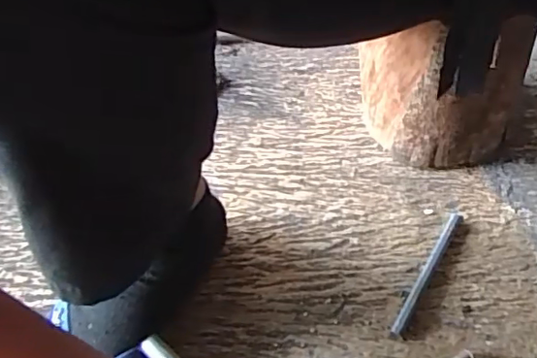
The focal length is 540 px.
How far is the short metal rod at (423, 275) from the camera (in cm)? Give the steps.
Opposite edges: (458, 211), (394, 337)
Real size: about 13.7 cm
Size in pixels = sqrt((458 - 394)^2 + (337 - 211)^2) = 141 px
Depth = focal length * real size / size in pixels = 540 * 13.7 / 141 = 52.5 cm
